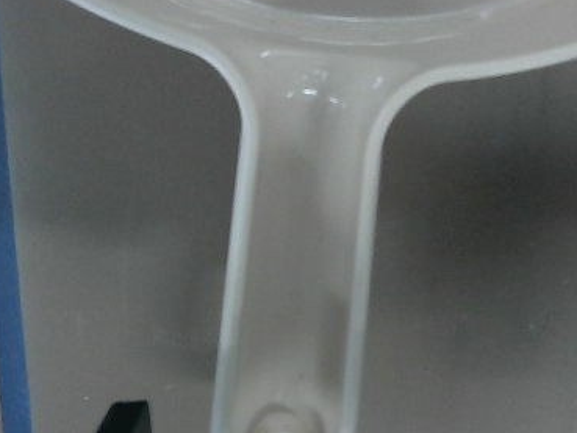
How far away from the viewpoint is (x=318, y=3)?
0.208 meters

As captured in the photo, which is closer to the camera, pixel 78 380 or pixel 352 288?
pixel 352 288

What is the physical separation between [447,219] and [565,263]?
4.1 cm

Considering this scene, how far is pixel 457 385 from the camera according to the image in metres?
0.240

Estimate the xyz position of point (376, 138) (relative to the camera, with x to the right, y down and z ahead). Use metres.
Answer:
(0.020, -0.018, 0.170)

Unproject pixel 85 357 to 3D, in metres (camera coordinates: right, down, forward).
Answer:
(-0.066, 0.046, 0.241)

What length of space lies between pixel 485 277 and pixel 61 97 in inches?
5.59

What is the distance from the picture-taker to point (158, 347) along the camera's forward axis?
0.787 feet

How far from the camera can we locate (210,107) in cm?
22.1

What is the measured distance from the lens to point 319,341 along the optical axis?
167 millimetres

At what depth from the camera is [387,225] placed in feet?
0.749

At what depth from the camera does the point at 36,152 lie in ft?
0.742

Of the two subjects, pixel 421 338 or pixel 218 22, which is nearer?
pixel 218 22

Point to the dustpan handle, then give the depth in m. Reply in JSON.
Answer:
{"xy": [282, 374], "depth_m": 0.165}

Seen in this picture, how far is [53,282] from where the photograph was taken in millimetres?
235

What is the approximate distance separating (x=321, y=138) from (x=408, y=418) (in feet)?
0.388

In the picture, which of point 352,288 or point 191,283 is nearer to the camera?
point 352,288

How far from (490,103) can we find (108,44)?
0.376ft
